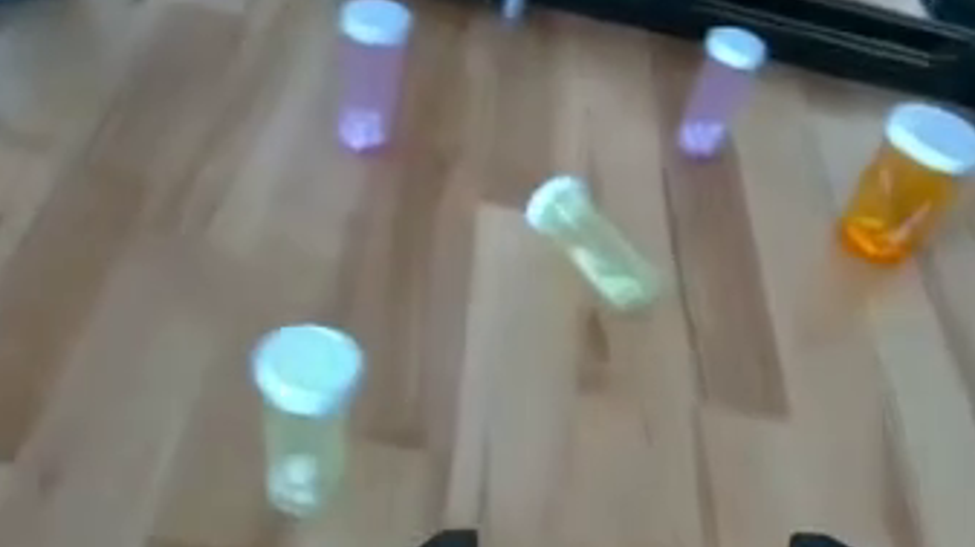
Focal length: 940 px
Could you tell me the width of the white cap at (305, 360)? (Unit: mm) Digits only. 29
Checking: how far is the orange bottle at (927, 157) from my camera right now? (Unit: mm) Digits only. 419
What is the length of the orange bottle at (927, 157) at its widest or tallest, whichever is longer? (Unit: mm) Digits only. 75
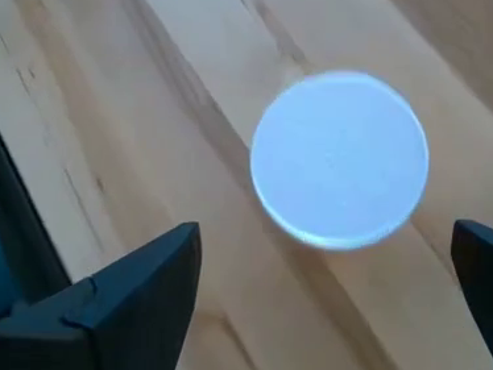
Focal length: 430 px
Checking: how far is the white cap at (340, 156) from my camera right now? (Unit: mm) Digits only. 107
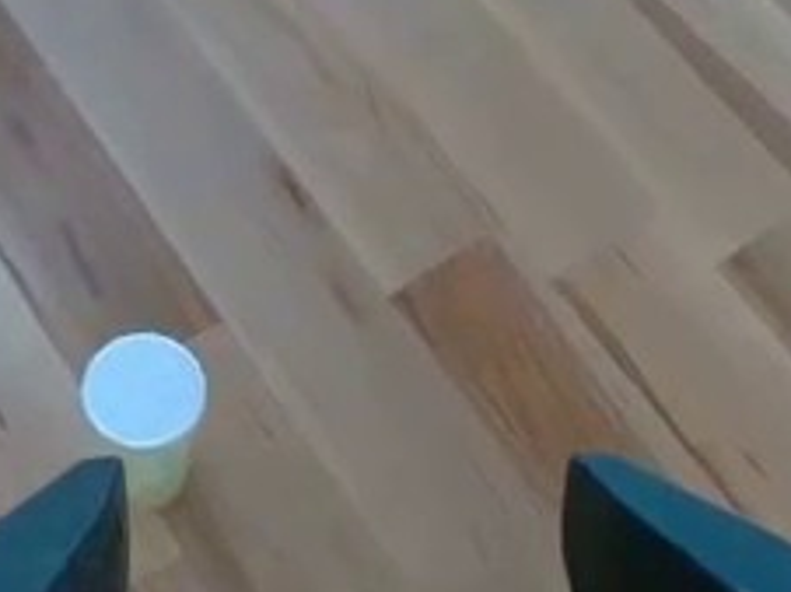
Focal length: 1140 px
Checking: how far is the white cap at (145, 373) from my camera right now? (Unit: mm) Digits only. 246
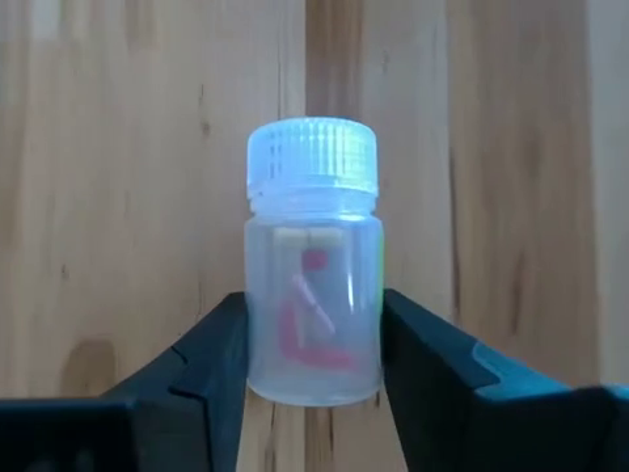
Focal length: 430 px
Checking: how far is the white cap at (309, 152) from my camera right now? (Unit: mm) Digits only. 92
